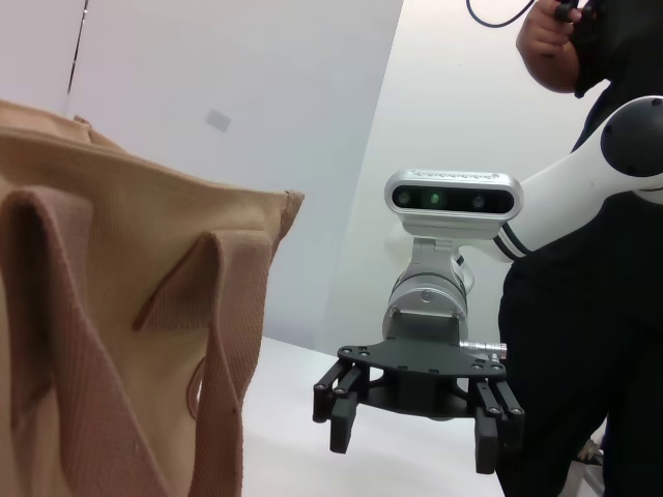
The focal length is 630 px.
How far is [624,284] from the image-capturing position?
3.447ft

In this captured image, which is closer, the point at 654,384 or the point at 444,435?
the point at 444,435

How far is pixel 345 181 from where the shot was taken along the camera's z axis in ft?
2.984

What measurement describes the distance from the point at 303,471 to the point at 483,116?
1.471m

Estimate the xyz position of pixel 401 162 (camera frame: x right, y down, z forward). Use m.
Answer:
(0.220, -0.257, 1.807)

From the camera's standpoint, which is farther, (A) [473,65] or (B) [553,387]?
(A) [473,65]

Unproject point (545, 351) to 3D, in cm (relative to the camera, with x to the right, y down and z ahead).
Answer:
(40.9, 18.6, 117.8)

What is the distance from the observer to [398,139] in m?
1.790

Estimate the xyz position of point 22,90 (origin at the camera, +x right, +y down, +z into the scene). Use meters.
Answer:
(-0.349, -0.186, 0.737)

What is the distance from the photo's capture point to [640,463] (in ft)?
3.708

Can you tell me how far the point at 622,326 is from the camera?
1.102 m

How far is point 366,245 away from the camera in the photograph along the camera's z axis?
187.8 cm

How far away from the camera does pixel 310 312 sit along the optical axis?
93.9 cm

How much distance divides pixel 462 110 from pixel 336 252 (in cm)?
102.5

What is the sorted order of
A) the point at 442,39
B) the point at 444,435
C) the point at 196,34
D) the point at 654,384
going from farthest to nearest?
the point at 442,39
the point at 654,384
the point at 196,34
the point at 444,435

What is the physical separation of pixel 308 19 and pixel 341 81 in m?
0.092

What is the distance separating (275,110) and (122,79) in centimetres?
20.2

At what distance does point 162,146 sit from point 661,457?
38.28 inches

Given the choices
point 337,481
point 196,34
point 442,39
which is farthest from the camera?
point 442,39

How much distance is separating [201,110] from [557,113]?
1.306 m

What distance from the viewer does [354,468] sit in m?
0.563

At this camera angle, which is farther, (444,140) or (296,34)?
(444,140)

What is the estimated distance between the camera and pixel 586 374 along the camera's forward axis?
45.41 inches
